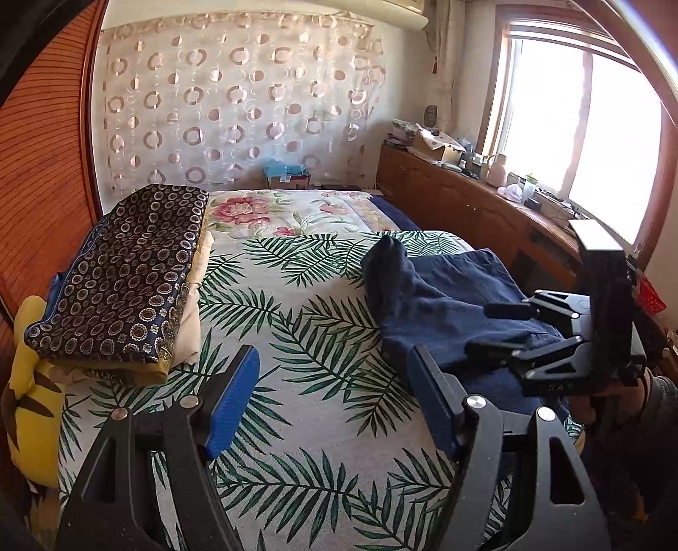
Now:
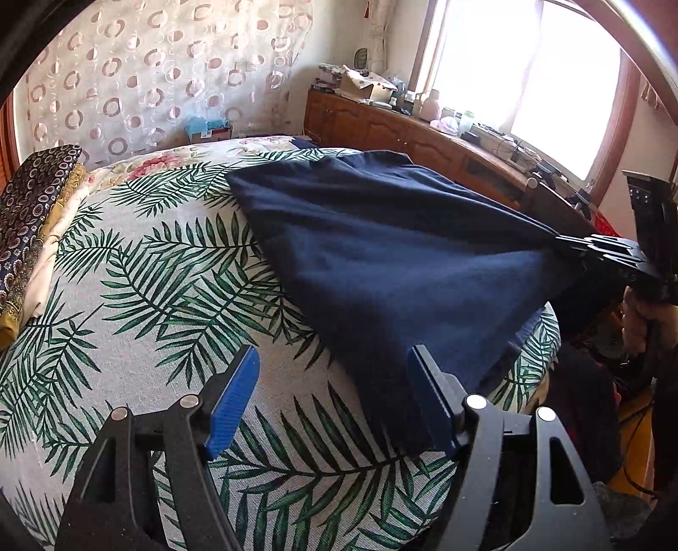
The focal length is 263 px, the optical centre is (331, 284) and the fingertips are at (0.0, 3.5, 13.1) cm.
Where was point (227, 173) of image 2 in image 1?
[359, 253]
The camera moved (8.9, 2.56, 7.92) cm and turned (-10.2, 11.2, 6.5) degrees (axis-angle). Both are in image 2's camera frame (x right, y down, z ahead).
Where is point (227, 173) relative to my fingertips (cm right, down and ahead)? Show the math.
Same point in image 1: (359, 253)
Lens distortion: too large to triangulate
Estimated depth ≈ 27.6 cm
Right of the camera ≈ -12.4 cm
Down from the camera ≈ -13.2 cm
Offset = (right, down, depth) − fingertips = (-12.4, -13.2, 27.6) − (0.0, 3.5, 13.1) = (-12.4, -16.7, 14.5) cm
Is that point where the fingertips would close? no
